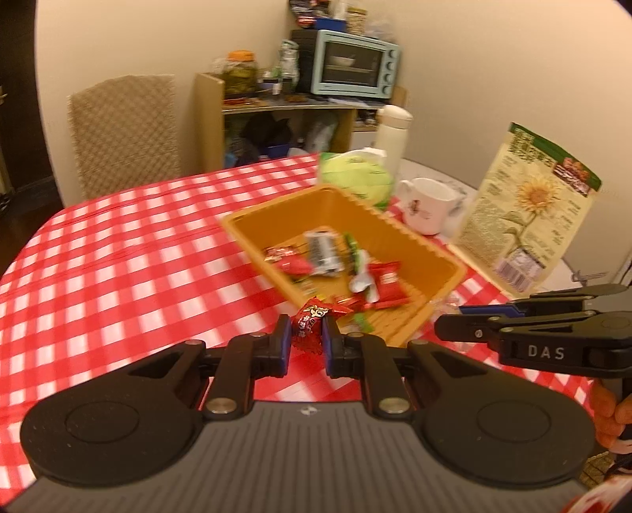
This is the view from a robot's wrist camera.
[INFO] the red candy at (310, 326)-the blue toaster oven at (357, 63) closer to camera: The red candy.
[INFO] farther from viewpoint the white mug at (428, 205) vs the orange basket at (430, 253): The white mug.
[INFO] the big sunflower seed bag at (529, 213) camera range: 0.381 m.
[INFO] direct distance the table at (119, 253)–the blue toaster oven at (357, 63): 1.269 m.
